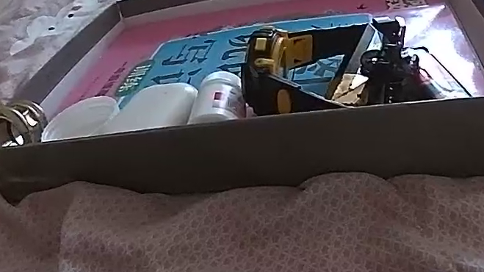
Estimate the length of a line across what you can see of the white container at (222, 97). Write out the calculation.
Actual size ≈ 2.3 cm
Edges: (196, 98), (242, 93)
Size in pixels = √((242 - 196)² + (98 - 93)²) = 46 px
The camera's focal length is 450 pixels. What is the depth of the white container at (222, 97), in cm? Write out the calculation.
Distance = focal length · actual size / size in pixels = 450 · 2.3 / 46 = 22.5 cm
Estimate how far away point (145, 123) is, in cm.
21.8
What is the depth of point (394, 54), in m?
0.214
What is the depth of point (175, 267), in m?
0.168
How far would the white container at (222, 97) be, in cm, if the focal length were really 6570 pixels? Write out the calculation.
Distance = focal length · actual size / size in pixels = 6570 · 2.3 / 46 = 328.5 cm
